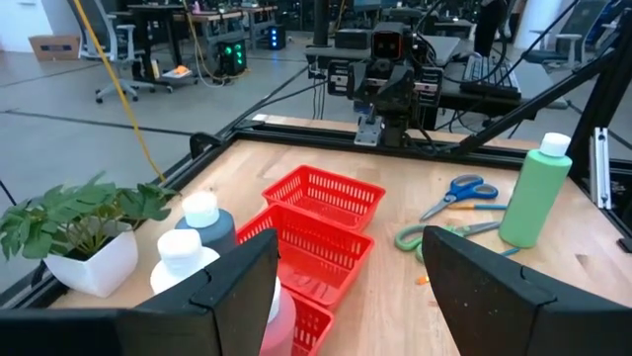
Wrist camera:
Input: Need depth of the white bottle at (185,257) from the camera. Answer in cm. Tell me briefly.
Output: 21.2cm, roughly.
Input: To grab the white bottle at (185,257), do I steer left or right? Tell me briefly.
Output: Going by the photo, left.
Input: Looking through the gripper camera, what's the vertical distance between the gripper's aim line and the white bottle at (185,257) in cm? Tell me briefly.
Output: Target offset 6.5cm down.
